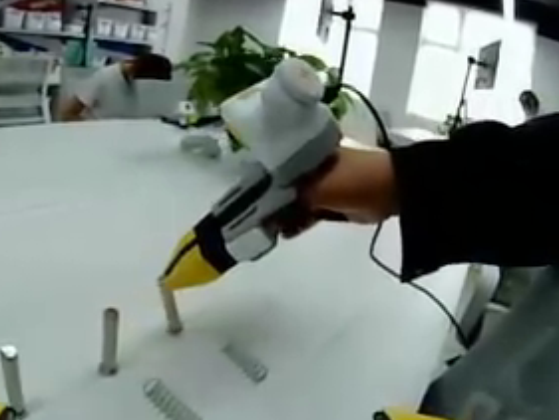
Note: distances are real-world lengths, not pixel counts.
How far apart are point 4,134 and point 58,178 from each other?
0.429 meters

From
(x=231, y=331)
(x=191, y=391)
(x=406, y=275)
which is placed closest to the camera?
(x=191, y=391)

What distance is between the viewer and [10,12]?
412.6cm

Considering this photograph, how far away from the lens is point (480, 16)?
187.50 inches

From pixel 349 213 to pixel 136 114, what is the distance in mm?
1425

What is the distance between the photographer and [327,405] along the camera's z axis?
1.059ft

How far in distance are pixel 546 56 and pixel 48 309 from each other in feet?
18.816

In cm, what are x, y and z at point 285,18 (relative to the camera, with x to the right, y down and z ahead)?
(18.3, -298.2, 614.9)

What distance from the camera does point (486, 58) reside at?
2595 mm

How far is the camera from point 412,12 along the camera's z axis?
17.067ft

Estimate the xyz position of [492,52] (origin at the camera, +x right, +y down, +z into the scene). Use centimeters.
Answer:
(150.5, -105.9, 249.8)

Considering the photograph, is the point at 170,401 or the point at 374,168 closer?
the point at 170,401

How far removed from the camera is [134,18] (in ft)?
19.404

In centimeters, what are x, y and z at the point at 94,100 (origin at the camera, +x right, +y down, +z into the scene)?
(-90.7, -55.8, 190.9)

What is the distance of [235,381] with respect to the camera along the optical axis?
32.8cm

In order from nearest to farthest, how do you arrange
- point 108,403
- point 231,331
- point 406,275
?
point 108,403, point 406,275, point 231,331

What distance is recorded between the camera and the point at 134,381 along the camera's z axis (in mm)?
296

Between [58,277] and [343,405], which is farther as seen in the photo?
[58,277]

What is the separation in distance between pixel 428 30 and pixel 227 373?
5.858 metres

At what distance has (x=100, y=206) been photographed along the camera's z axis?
615mm

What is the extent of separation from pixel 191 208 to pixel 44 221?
0.251 metres

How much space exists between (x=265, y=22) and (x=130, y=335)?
6.711m

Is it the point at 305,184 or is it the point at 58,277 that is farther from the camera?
the point at 58,277
